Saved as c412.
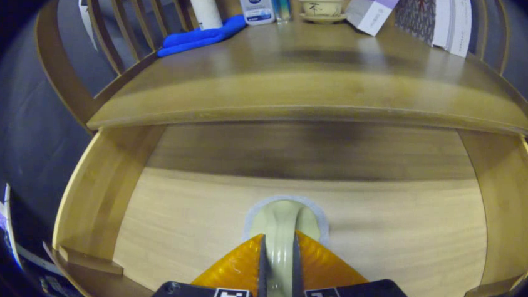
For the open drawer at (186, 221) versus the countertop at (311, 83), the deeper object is the open drawer.
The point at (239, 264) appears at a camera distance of 9 cm.
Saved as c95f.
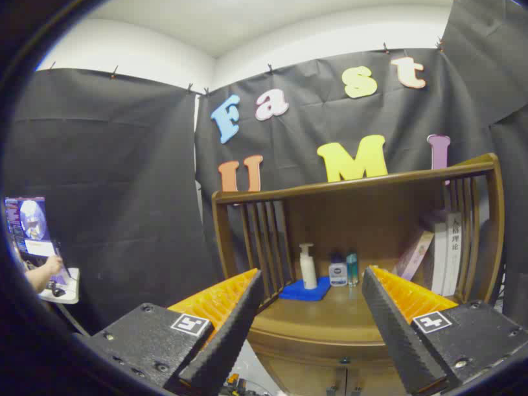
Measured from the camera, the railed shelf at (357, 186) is 29 cm away.
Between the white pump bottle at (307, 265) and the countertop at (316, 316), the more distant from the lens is the white pump bottle.
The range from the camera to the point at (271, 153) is 111 cm.
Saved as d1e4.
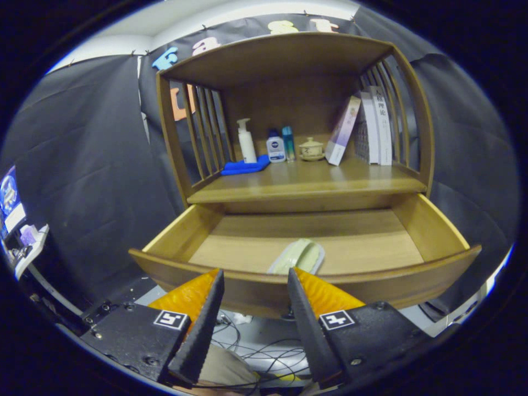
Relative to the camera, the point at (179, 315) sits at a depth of 6 cm.
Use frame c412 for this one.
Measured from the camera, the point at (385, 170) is 20 cm away.
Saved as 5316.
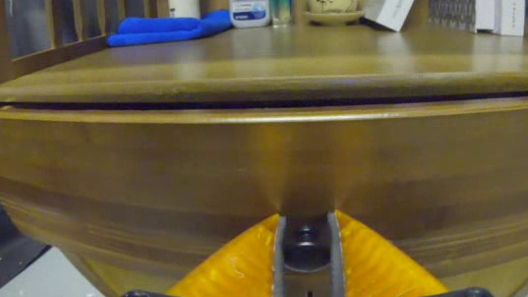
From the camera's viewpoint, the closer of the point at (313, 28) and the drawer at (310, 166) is the drawer at (310, 166).
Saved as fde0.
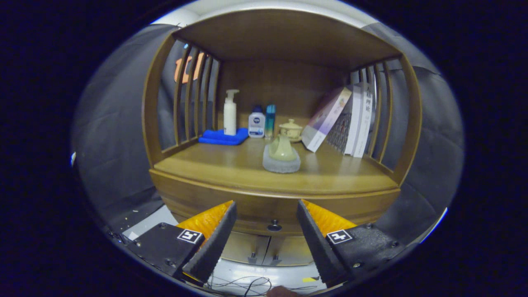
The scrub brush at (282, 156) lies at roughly 23 cm from the camera.
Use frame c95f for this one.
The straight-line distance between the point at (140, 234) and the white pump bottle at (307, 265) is 89 cm.
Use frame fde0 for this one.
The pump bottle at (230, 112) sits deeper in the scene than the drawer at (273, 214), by 23 cm.
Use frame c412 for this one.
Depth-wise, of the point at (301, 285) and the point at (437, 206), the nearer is the point at (301, 285).
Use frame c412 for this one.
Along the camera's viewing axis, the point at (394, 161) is 21 cm out.
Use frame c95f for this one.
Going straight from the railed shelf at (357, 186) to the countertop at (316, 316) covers 41 cm.
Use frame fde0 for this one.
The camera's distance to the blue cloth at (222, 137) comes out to 38 cm.
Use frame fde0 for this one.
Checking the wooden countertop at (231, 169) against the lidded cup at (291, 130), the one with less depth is the wooden countertop.
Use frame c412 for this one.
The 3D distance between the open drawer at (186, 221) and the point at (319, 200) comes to 15 cm.
